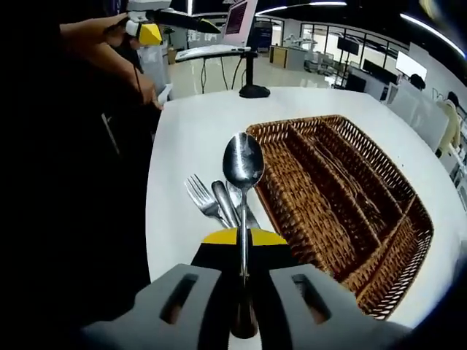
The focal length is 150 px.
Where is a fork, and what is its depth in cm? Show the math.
Position in the image: (200, 195)
Opposite edges: (199, 209), (214, 198)
Size in the image = sqrt((214 - 199)**2 + (209 - 198)**2) = 19 px
True size ~ 2.5 cm
Distance = focal length * true size / size in the image = 150 * 2.5 / 19 = 19.7 cm
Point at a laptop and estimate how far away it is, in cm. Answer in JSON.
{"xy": [241, 36], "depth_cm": 44.3}
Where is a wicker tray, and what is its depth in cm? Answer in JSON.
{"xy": [349, 215], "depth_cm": 16.0}
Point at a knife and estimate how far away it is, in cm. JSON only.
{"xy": [234, 192], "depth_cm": 21.6}
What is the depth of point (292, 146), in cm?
27.1
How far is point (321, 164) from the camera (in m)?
0.207
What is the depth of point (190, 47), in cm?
483.1
